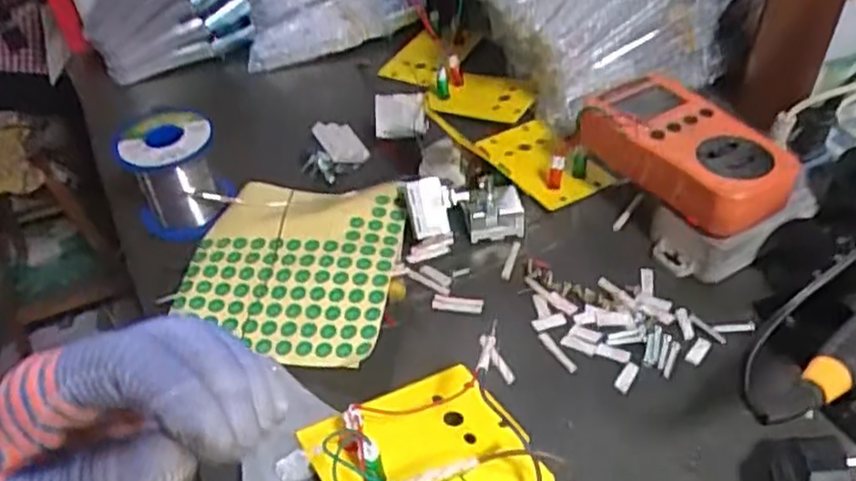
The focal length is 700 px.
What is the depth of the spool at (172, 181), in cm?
49.3
